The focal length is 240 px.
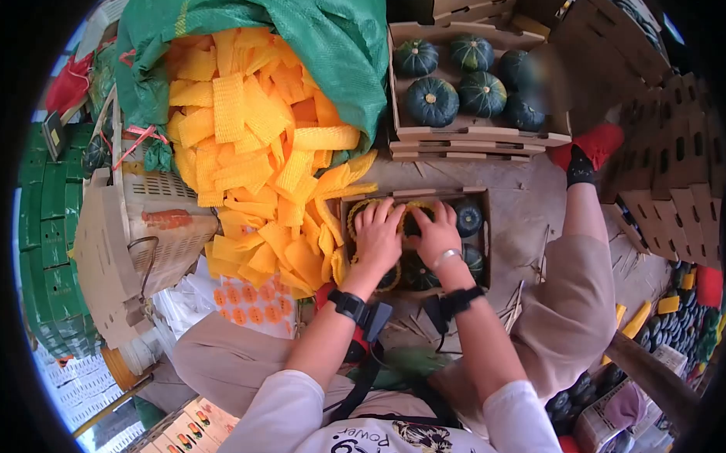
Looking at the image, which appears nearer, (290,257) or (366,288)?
(366,288)

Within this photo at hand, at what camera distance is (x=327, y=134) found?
1.310ft

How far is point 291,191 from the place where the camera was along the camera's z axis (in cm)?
42.8

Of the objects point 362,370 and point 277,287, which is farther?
point 277,287

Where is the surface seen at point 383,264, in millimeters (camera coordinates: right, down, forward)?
(34, 63, 391)

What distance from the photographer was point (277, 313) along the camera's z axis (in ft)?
2.035

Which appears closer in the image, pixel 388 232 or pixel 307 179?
pixel 388 232

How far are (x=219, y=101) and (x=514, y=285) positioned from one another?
0.742 metres

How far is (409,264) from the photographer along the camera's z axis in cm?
48.9

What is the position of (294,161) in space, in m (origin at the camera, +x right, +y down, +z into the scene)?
(-0.130, -0.123, 0.423)

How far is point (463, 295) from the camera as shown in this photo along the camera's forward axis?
0.318m

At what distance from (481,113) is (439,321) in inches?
13.75

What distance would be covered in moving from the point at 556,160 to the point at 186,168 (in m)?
0.889

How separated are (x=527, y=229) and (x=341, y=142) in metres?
0.467

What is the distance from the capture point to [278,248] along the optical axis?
20.74 inches

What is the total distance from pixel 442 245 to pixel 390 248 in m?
0.088

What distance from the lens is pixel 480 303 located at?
301mm

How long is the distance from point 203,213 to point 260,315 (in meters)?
0.342

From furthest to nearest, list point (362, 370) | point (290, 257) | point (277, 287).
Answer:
point (277, 287) > point (290, 257) > point (362, 370)

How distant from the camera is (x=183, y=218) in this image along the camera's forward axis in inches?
19.57

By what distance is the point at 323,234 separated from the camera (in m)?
0.458

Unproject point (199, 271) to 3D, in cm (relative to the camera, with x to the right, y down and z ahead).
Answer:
(-56.8, 14.7, 67.0)

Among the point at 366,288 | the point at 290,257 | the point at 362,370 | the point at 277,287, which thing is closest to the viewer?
the point at 366,288
